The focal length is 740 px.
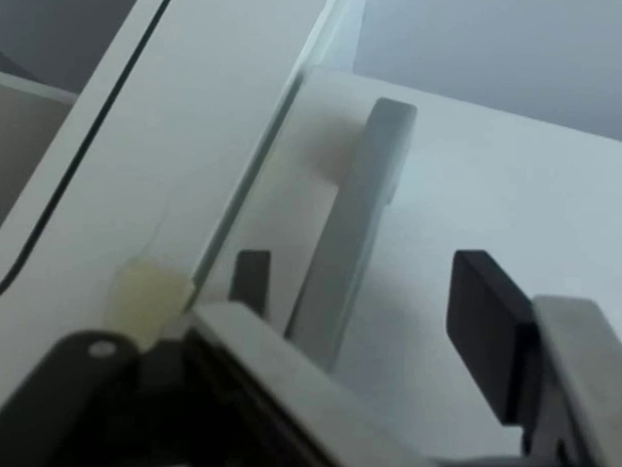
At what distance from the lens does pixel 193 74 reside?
9.39 inches

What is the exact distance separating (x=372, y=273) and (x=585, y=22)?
18.3 cm

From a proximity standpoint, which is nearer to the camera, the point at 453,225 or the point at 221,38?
the point at 453,225

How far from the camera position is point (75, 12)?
0.273 meters

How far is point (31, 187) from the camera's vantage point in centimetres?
20.1

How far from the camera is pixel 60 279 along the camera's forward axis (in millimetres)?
183

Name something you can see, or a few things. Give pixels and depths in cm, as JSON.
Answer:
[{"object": "slim vertical grey handle", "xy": [356, 228], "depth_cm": 19.4}]

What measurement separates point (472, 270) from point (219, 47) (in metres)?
0.141

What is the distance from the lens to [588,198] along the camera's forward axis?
0.234 meters

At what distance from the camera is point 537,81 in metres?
0.352

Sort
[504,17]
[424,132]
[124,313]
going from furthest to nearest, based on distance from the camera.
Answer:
[504,17] > [424,132] > [124,313]

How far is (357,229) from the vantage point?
0.637ft

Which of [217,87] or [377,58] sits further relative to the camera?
[377,58]

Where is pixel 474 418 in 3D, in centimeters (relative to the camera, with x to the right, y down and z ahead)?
(3.8, 4.4, 18.5)

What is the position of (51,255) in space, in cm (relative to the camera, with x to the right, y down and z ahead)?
(-6.8, 0.6, 18.7)

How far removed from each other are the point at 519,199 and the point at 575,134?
0.038 metres

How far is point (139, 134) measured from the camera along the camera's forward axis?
0.219m
